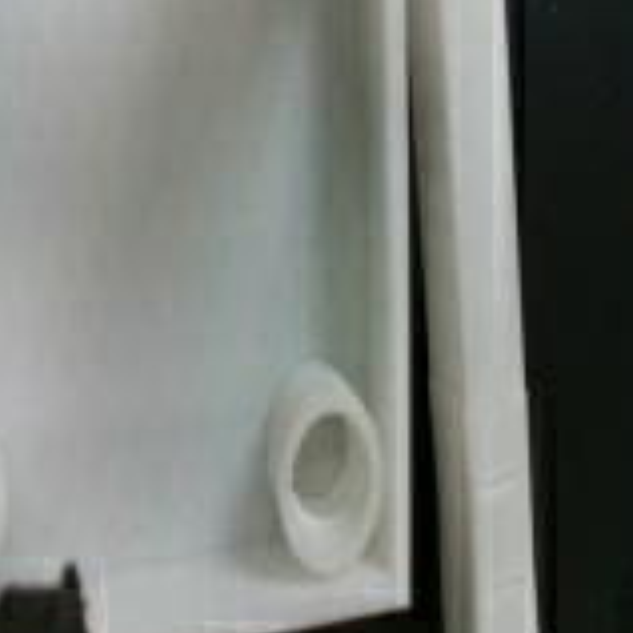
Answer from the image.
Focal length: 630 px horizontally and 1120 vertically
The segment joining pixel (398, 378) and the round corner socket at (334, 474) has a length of 1.2 inches.
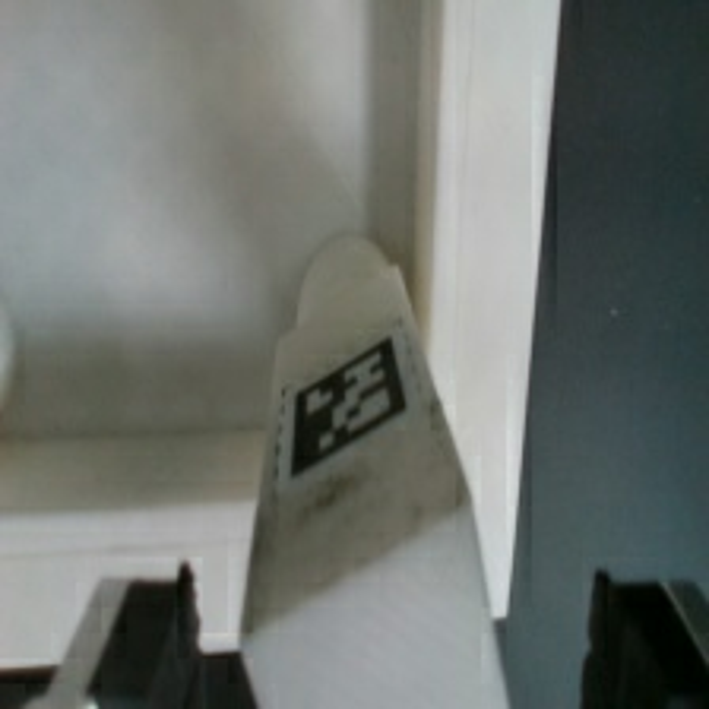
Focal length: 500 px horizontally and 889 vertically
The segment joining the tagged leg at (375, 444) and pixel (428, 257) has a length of 2.1 inches.
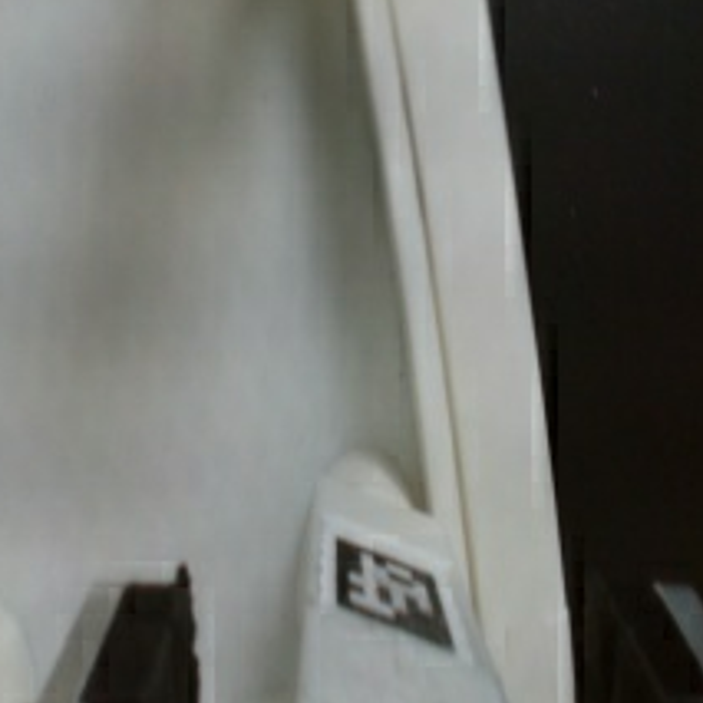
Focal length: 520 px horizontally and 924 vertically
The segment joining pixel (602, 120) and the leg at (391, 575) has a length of 3.9 inches.
